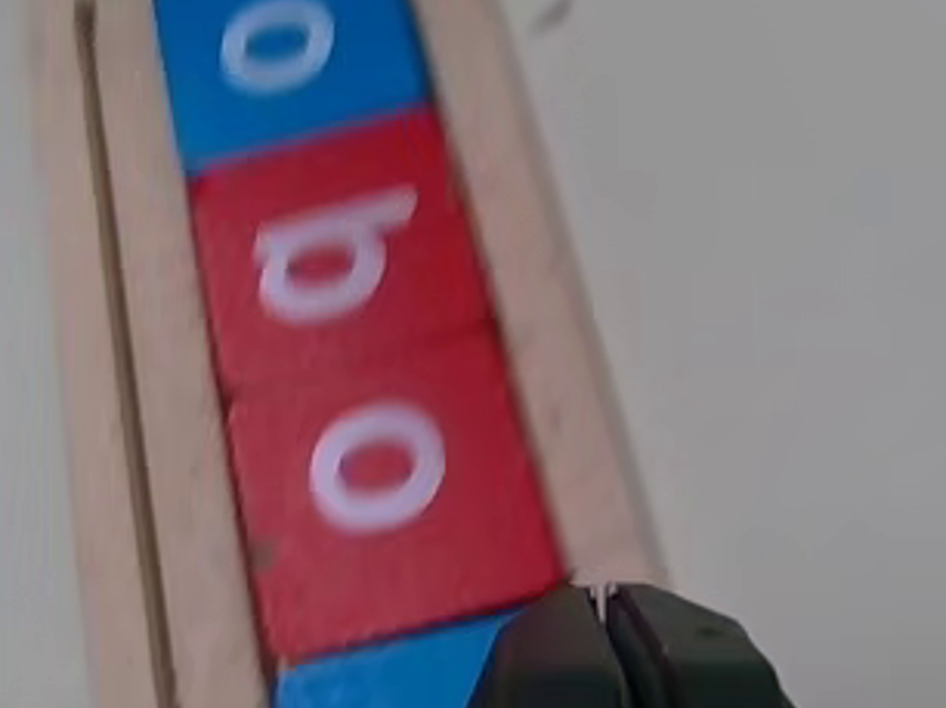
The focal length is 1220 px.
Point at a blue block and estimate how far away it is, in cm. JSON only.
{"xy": [285, 38], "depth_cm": 14.7}
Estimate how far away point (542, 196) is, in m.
0.142
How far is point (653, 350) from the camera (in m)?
0.139
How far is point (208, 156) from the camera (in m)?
0.143
